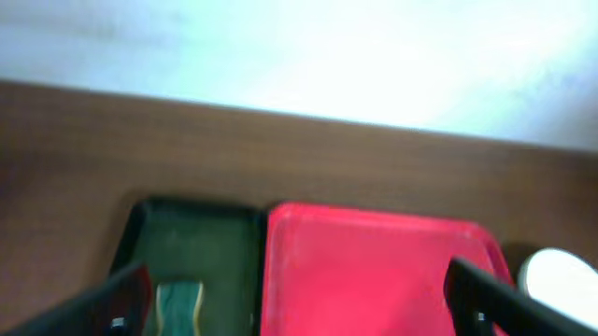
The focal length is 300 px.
Query: Please compare the surface at column 534, row 79 and the surface at column 116, row 28 and say which is nearer to the camera.
Result: The surface at column 116, row 28.
Query: Could you estimate how far the surface at column 257, row 134 is from the camera? A rough figure will do.
Result: Approximately 23 inches.
Query: What's the depth to the red tray at pixel column 374, row 272? A rough figure will do.
Result: Approximately 19 inches.
Query: depth check: the surface at column 229, row 243 beyond the surface at column 216, row 172? Write 1 for yes and 0 for no.
Result: 0
Query: Say the depth of the surface at column 128, row 147. A rough figure will do.
Result: Approximately 20 inches.
Query: Calculate the distance from the surface at column 216, row 172 to the surface at column 257, row 134. A rough figure will do.
Result: Approximately 5 inches.
